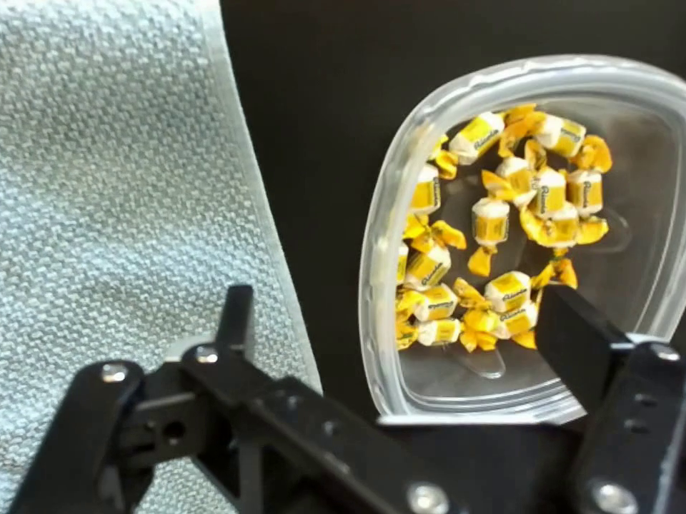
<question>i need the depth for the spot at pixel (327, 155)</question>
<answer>9.3 in</answer>
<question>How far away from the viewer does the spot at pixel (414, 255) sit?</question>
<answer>10.3 in</answer>
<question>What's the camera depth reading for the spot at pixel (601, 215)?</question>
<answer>11.3 in</answer>
